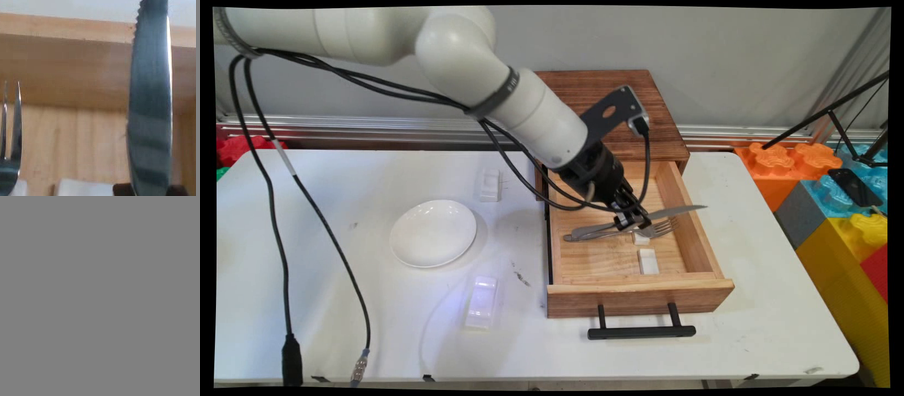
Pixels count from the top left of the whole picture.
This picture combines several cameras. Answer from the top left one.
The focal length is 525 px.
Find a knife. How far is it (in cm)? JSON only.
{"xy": [150, 94], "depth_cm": 17.7}
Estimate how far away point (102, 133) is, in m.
0.390
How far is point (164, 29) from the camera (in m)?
0.172
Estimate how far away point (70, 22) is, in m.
0.321
